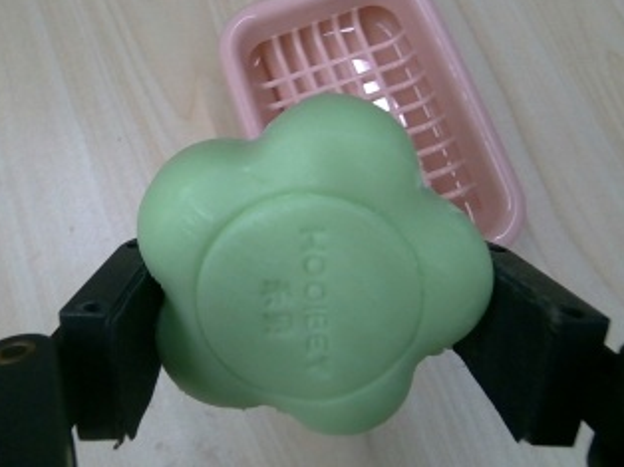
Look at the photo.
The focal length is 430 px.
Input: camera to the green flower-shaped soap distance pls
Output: Roughly 3 in.
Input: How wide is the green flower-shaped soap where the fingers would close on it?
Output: Roughly 2 in.
